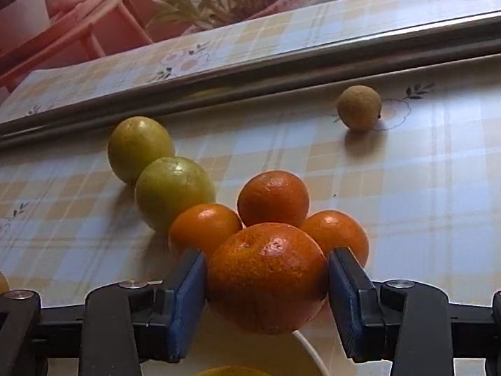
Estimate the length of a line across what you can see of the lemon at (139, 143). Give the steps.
True size ≈ 4.4 cm
Opposite edges: (110, 165), (163, 126)
Size in the image = √((163 − 110)² + (165 − 126)²) = 66 px
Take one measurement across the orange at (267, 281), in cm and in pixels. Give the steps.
True size ≈ 3.0 cm
Opposite edges: (267, 223), (267, 333)
Size in the image = 333 − 223 = 110 px
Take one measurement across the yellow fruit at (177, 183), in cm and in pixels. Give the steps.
True size ≈ 4.4 cm
Opposite edges: (138, 210), (202, 168)
Size in the image = √((202 − 138)² + (210 − 168)²) = 77 px
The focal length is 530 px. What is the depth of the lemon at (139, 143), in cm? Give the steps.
Distance = focal length × true size ÷ size in the image = 530 × 4.4 ÷ 66 = 35.3 cm
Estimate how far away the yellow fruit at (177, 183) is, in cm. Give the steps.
Distance = focal length × true size ÷ size in the image = 530 × 4.4 ÷ 77 = 30.3 cm
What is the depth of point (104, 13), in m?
0.987
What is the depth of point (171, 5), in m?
1.061
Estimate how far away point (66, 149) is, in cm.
45.3
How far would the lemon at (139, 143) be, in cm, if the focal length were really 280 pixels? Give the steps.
Distance = focal length × true size ÷ size in the image = 280 × 4.4 ÷ 66 = 18.7 cm
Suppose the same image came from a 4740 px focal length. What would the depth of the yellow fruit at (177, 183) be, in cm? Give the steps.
Distance = focal length × true size ÷ size in the image = 4740 × 4.4 ÷ 77 = 270.9 cm
